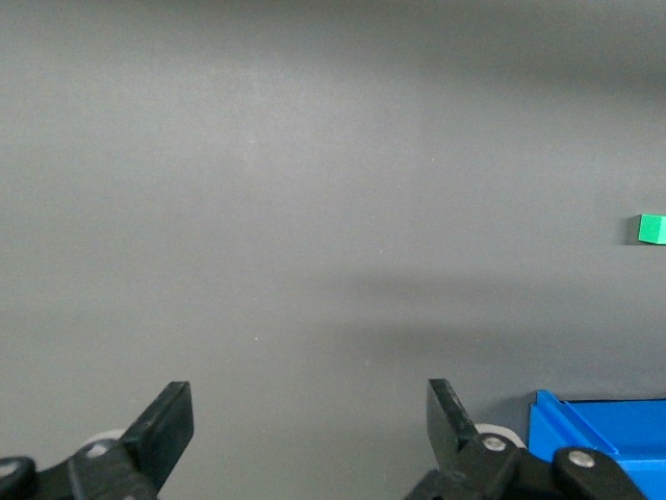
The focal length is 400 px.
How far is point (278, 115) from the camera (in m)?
0.511
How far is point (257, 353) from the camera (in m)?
0.565
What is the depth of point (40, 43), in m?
0.497
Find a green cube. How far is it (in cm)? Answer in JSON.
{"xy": [648, 223], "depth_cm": 52.6}
